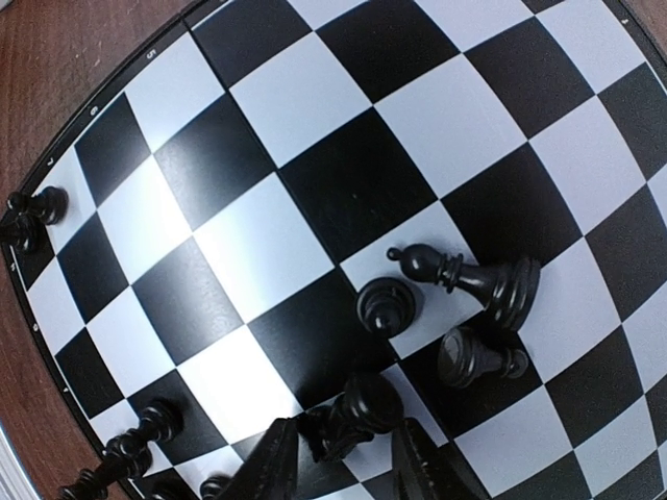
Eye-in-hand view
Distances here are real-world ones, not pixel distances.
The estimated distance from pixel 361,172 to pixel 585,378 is 9 centimeters.
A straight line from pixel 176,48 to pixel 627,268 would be 16 centimeters long.
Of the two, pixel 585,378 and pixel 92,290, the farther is pixel 92,290.
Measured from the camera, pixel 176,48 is 10 centimeters away.
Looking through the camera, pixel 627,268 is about 8 centimeters away.
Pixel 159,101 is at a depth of 10 centimeters.
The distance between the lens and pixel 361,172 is 9 centimeters.
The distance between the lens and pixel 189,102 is 10 centimeters.
